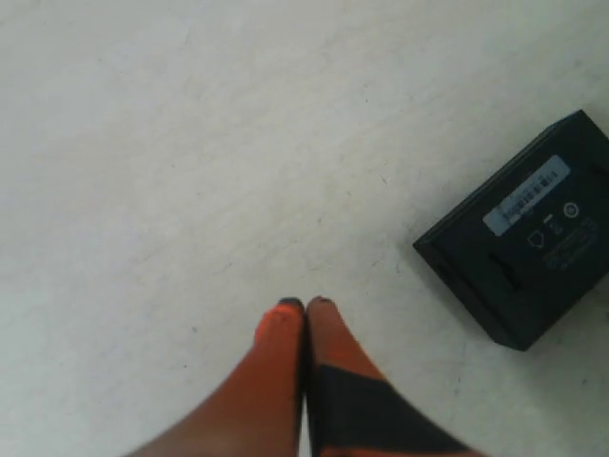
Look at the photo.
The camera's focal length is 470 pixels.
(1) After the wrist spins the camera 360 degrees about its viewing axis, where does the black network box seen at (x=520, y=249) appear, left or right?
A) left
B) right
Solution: B
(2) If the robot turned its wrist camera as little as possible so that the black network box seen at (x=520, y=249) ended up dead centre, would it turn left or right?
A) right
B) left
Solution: A
